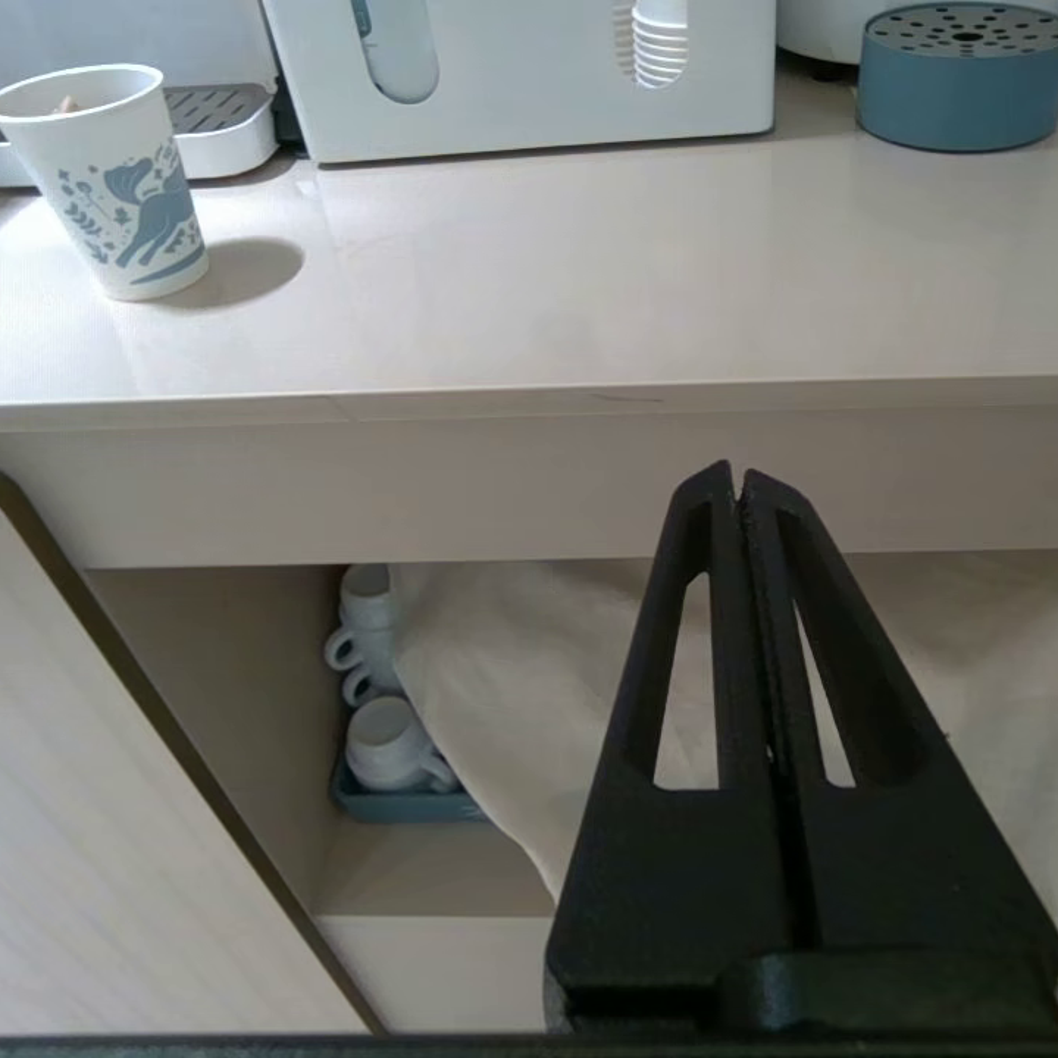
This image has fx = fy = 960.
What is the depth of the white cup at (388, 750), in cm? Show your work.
True span ≈ 7.9 cm
Endpoints: (360, 707), (414, 789)
Span in pixels = sqrt((414 - 360)^2 + (789 - 707)^2) = 98 px
Depth = focal length * true span / span in pixels = 960 * 7.9 / 98 = 77.4 cm
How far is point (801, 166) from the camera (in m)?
0.535
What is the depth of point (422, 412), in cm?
39.5
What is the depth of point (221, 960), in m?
0.758
